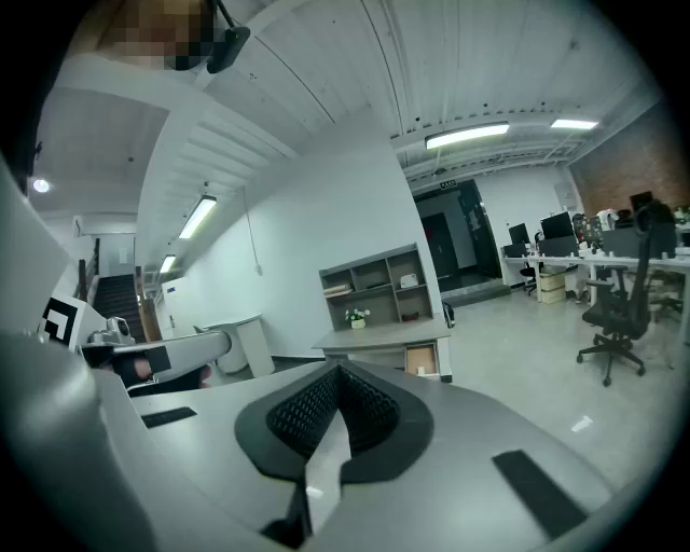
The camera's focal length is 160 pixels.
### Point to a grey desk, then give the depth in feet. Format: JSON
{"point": [387, 343], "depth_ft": 3.2}

